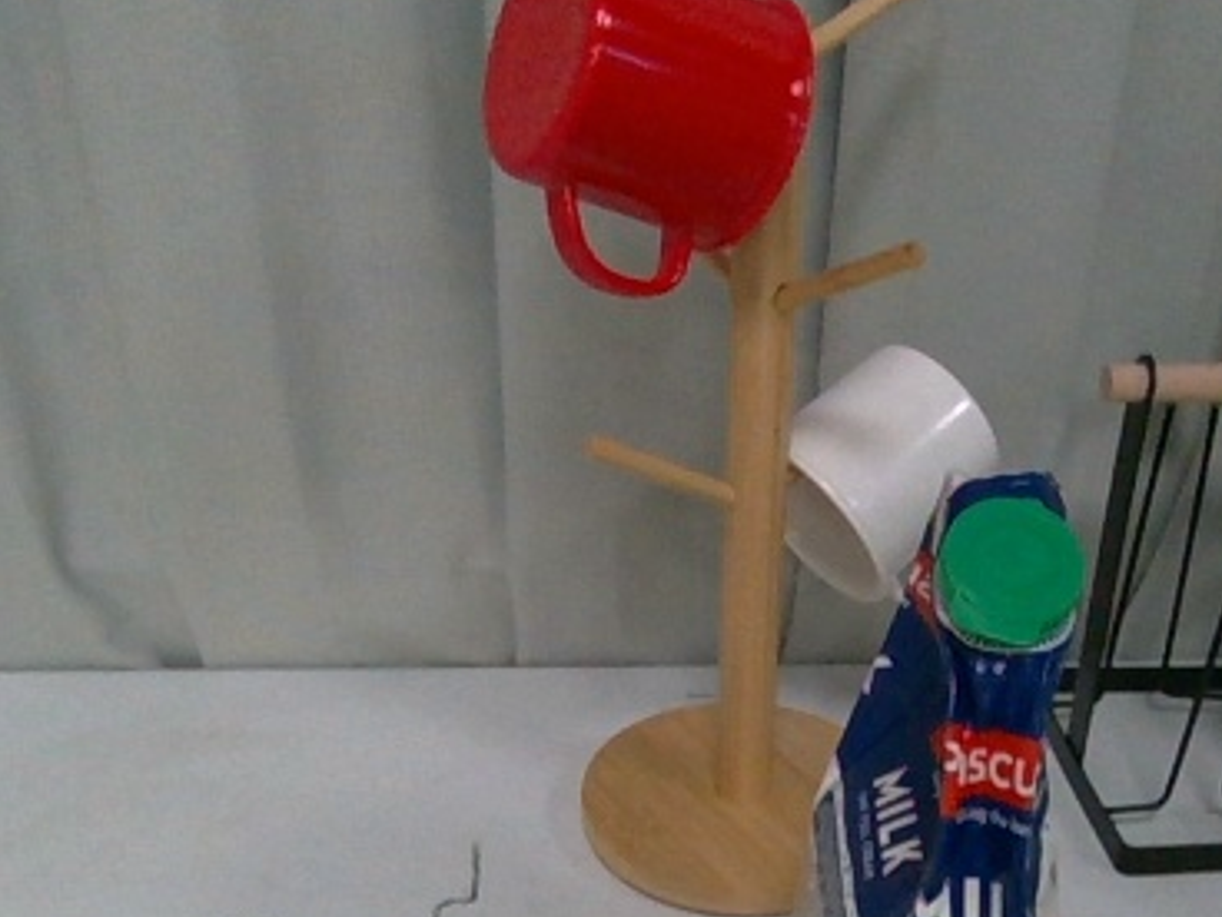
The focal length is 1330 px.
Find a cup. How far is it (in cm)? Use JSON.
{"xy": [645, 91], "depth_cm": 33.4}
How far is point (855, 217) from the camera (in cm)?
48.0
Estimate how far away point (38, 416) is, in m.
0.523
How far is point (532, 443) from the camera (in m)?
0.529
